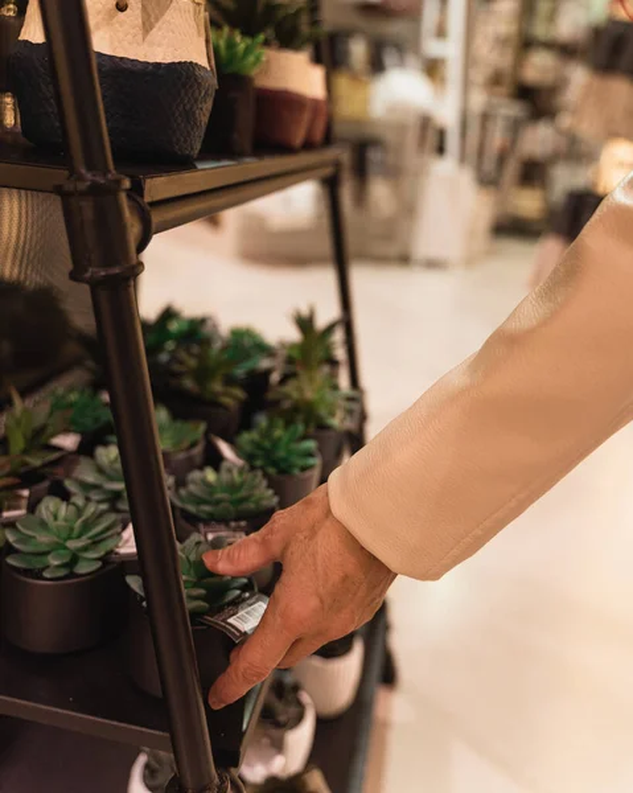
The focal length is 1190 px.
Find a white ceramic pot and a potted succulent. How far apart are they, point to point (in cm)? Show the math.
White ceramic pot: pixel (332, 679), depth ≈ 125.0 cm
Potted succulent: pixel (197, 607), depth ≈ 80.7 cm
Gap across the image ≈ 18.3 cm
Depth gap = 125.0 − 80.7 = 44.3 cm
Straight-line distance = √(gap across the image² + depth gap²) = √(18.3² + 44.3²) = 47.9 cm
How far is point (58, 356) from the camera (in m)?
1.35
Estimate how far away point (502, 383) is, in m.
0.75
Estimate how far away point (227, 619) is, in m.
0.80
